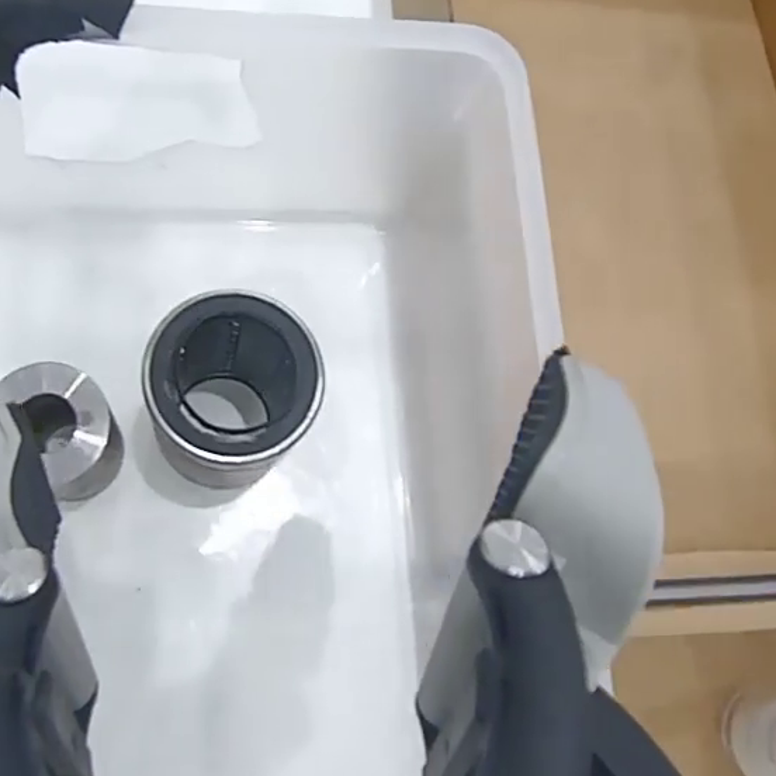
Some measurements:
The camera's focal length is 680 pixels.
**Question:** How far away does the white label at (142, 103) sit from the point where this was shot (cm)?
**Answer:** 21.1 centimeters

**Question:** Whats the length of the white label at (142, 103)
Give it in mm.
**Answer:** 71 millimeters

